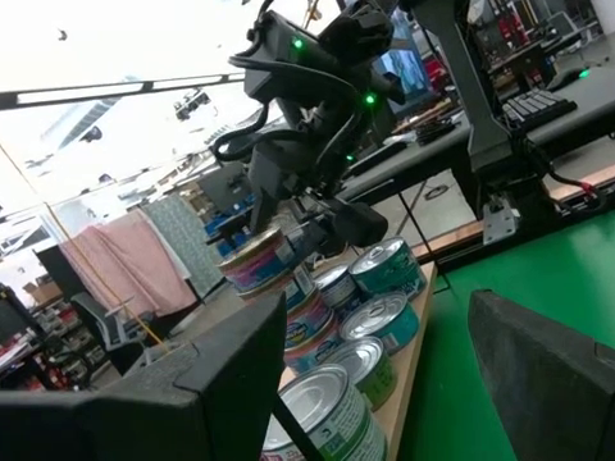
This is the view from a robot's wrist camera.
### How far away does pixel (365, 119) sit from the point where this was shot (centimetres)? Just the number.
39.0

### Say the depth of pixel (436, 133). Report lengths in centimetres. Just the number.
101.0

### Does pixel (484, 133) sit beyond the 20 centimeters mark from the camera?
Yes.

